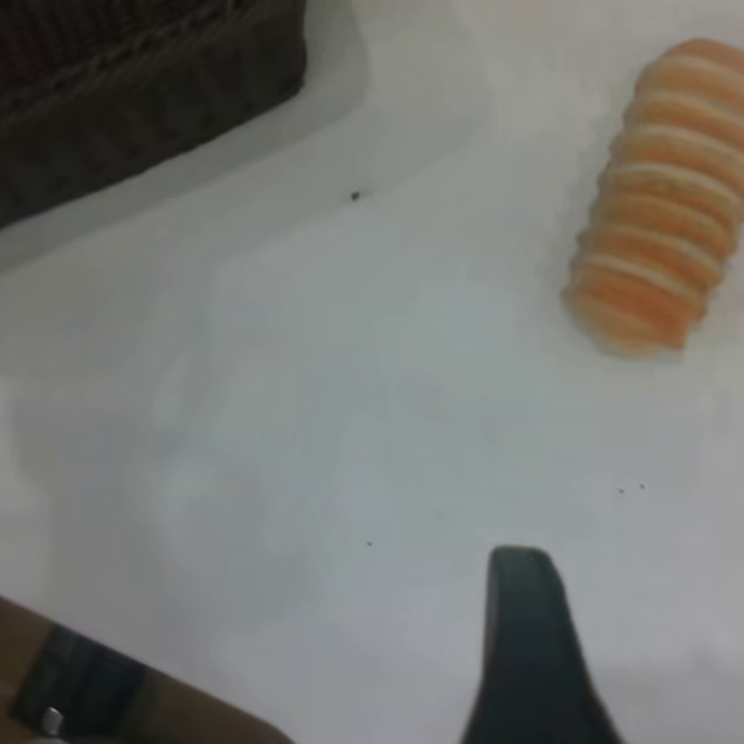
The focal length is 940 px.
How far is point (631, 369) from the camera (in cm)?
42.0
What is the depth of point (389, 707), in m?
0.40
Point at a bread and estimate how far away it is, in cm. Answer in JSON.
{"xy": [668, 196], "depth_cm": 39.8}
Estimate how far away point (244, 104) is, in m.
0.47
